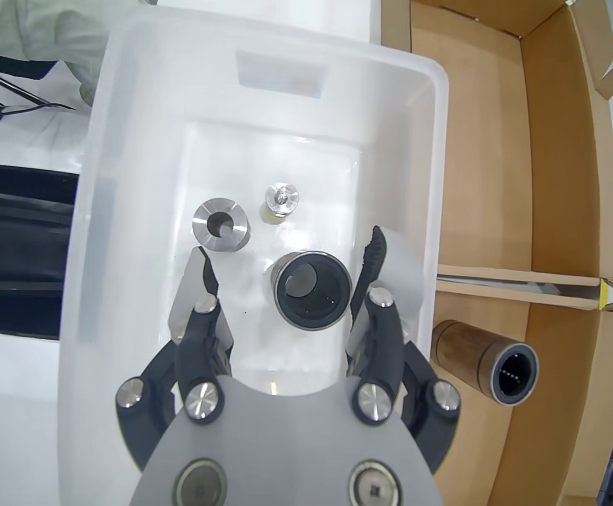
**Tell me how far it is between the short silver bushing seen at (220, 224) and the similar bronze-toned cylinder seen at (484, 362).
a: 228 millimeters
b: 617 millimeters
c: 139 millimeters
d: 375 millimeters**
a: 228 millimeters

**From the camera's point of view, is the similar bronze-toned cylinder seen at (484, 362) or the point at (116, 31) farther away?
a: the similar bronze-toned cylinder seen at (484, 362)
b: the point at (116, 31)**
a: the similar bronze-toned cylinder seen at (484, 362)

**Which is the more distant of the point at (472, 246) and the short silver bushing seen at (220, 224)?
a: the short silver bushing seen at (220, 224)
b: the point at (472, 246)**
b: the point at (472, 246)

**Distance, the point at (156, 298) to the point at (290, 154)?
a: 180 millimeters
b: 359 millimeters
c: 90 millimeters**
a: 180 millimeters

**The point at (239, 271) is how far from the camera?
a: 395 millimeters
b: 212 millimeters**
b: 212 millimeters

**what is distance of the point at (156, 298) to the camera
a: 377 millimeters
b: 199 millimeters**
b: 199 millimeters

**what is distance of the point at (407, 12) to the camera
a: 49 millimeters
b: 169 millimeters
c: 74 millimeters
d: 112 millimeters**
b: 169 millimeters

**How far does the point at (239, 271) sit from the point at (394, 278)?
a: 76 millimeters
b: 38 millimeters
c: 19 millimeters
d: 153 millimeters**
d: 153 millimeters

